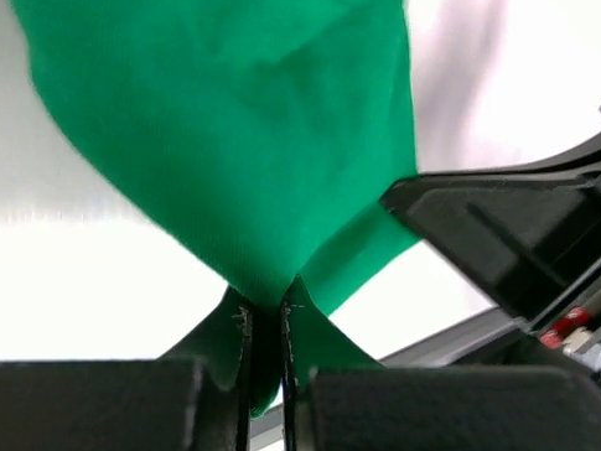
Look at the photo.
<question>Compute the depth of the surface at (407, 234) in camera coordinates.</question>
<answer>Roughly 234 millimetres.</answer>
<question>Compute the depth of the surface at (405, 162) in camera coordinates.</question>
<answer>Roughly 235 millimetres.</answer>
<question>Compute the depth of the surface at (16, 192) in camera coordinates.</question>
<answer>Roughly 155 millimetres.</answer>
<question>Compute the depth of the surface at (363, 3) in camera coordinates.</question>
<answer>Roughly 213 millimetres.</answer>
